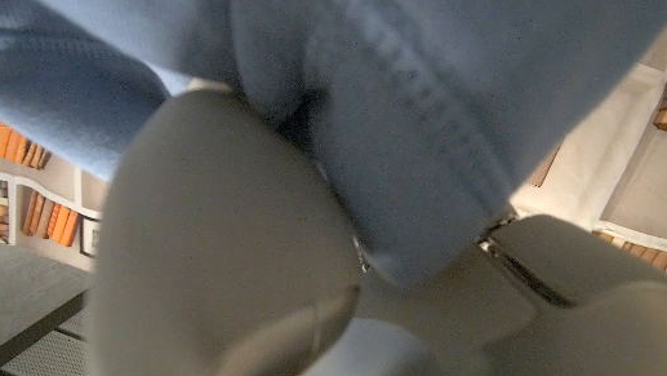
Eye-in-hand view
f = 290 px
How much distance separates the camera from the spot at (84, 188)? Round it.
0.59 meters
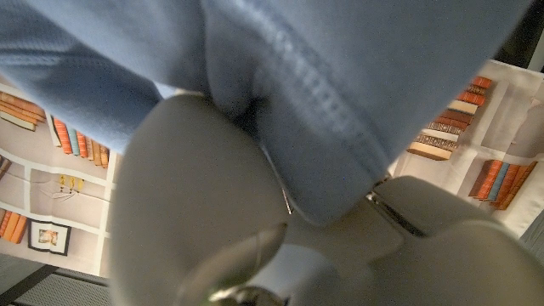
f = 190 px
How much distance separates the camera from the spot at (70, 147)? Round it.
0.50 meters
